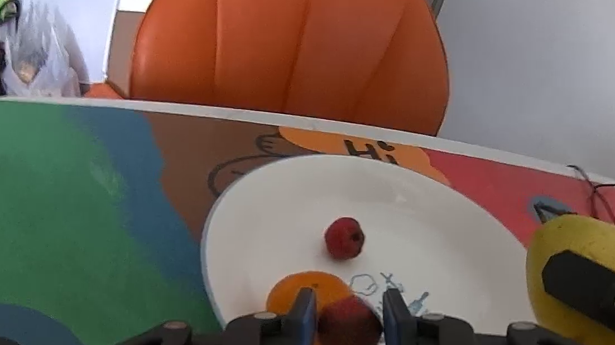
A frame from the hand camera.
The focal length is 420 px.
Which side edge, left or right, would the white plate near x=455, y=262 leave the frame through if it took the longest horizontal path out?
left
Which way should the camera pan to push the white plate near x=455, y=262 out of the frame as quickly as possible: right or left?
left
